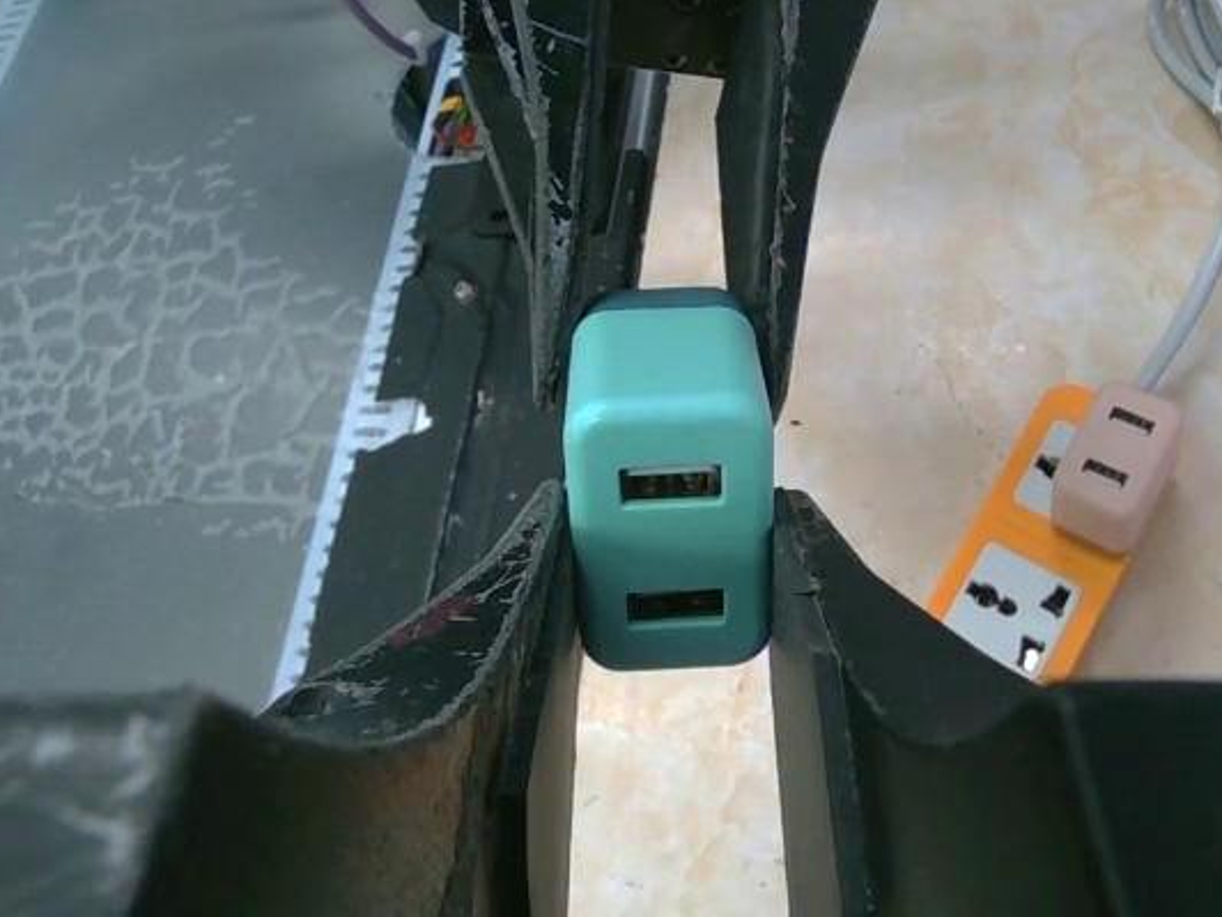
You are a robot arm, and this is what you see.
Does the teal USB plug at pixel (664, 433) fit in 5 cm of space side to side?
Yes
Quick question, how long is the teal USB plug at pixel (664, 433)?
About 5.3 cm
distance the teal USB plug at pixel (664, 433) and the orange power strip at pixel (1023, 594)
About 23.6 cm
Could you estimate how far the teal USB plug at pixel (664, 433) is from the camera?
About 11.8 cm
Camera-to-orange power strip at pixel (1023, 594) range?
About 32.0 cm
